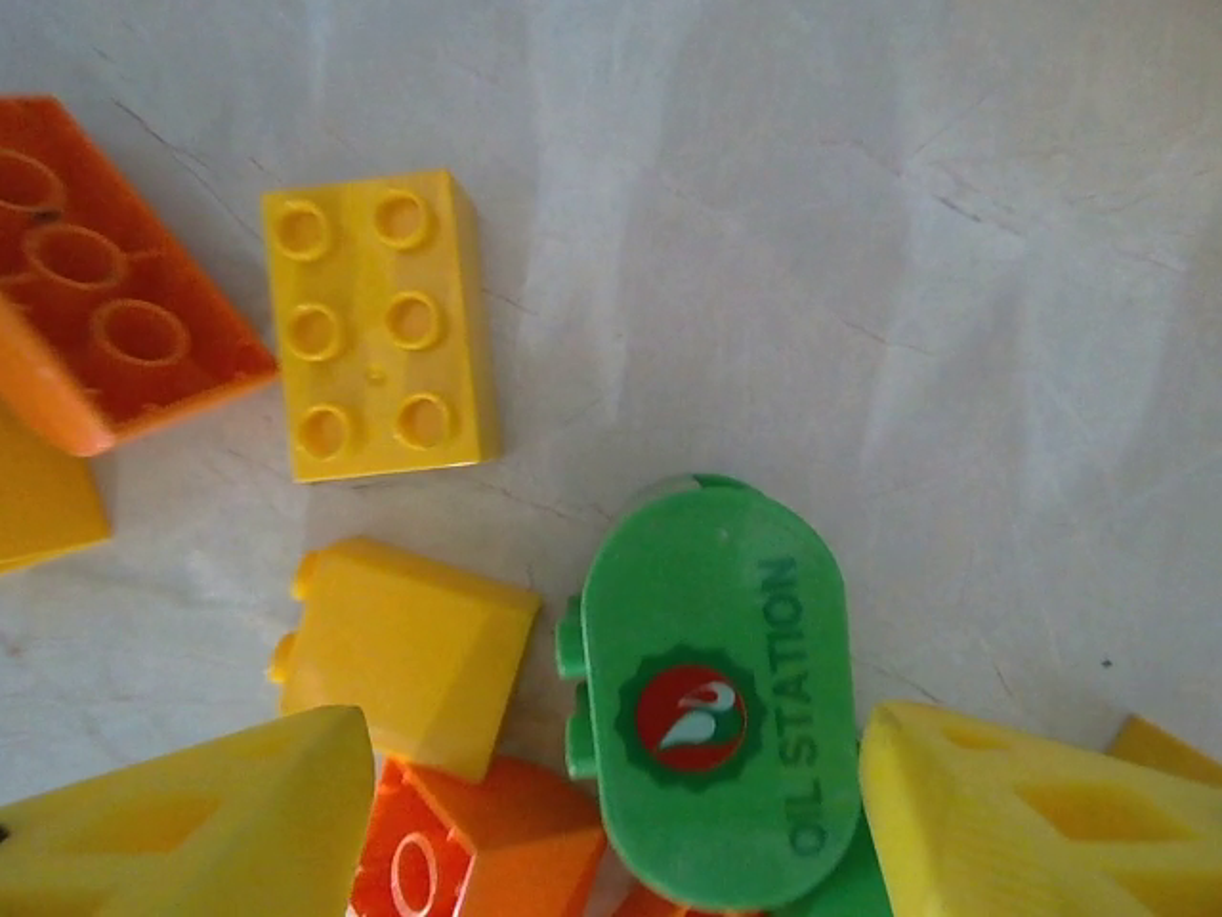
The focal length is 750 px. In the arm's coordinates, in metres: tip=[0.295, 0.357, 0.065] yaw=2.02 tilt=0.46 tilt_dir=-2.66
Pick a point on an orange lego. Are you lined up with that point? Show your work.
Orange lego: pixel (121, 342)
Where the gripper would land: (615, 702)
Offset right in the picture ≈ -0.079 m
Offset up in the picture ≈ 0.055 m
Picture right, in the arm's axes = (cos(yaw), sin(yaw)) = (cos(2.02), sin(2.02)) = (-0.434, 0.901)
Picture up, in the arm's axes = (-sin(yaw), cos(yaw)) = (-0.901, -0.434)
Move = offset right × picture right + offset up × picture up = -0.079 × (-0.434, 0.901) + 0.055 × (-0.901, -0.434) = (-0.015, -0.095) m
Goal = tip + move = (0.295, 0.357) + (-0.015, -0.095) = (0.280, 0.262) m
Distance to move = √((-0.015)² + (-0.095)²) = 0.096 m
Lined up (within 0.02 m)? 0.096 ≥ 0.02, so no
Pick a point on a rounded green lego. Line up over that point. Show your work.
Rounded green lego: pixel (715, 629)
Where the gripper would land: (615, 702)
Offset right in the picture ≈ 0.014 m
Offset up in the picture ≈ 0.011 m
Picture right, in the arm's axes = (cos(yaw), sin(yaw)) = (cos(2.02), sin(2.02)) = (-0.434, 0.901)
Picture up, in the arm's axes = (-sin(yaw), cos(yaw)) = (-0.901, -0.434)
Move = offset right × picture right + offset up × picture up = 0.014 × (-0.434, 0.901) + 0.011 × (-0.901, -0.434) = (-0.016, 0.008) m
Goal = tip + move = (0.295, 0.357) + (-0.016, 0.008) = (0.279, 0.365) m
Distance to move = √((-0.016)² + 0.008²) = 0.018 m
Lined up before the move (within 0.02 m)? 0.018 < 0.02, so yes
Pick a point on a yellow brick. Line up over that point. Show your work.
Yellow brick: pixel (371, 258)
Where the gripper would land: (615, 702)
Offset right in the picture ≈ -0.038 m
Offset up in the picture ≈ 0.068 m
Picture right, in the arm's axes = (cos(yaw), sin(yaw)) = (cos(2.02), sin(2.02)) = (-0.434, 0.901)
Picture up, in the arm's axes = (-sin(yaw), cos(yaw)) = (-0.901, -0.434)
Move = offset right × picture right + offset up × picture up = -0.038 × (-0.434, 0.901) + 0.068 × (-0.901, -0.434) = (-0.045, -0.064) m
Goal = tip + move = (0.295, 0.357) + (-0.045, -0.064) = (0.250, 0.293) m
Distance to move = √((-0.045)² + (-0.064)²) = 0.078 m
Lined up before the move (within 0.02 m)? 0.078 ≥ 0.02, so no
